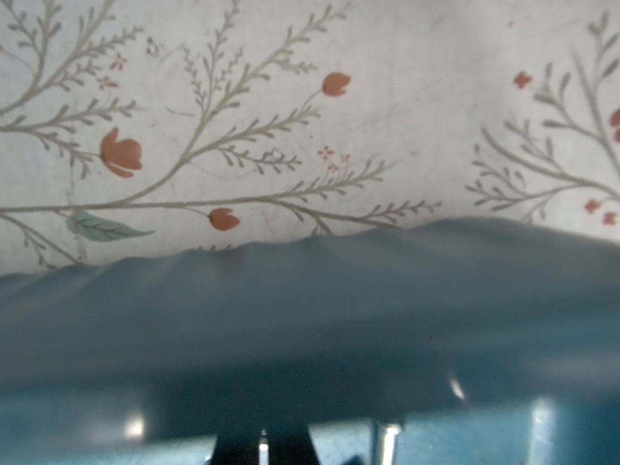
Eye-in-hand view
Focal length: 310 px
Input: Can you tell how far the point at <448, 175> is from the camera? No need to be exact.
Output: 0.09 m
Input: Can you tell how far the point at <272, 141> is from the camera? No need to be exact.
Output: 0.08 m
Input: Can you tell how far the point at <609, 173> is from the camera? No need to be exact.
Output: 0.10 m
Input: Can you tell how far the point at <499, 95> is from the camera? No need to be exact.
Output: 0.09 m
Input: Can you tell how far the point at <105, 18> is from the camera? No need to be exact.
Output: 0.07 m
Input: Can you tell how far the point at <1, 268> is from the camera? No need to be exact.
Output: 0.08 m
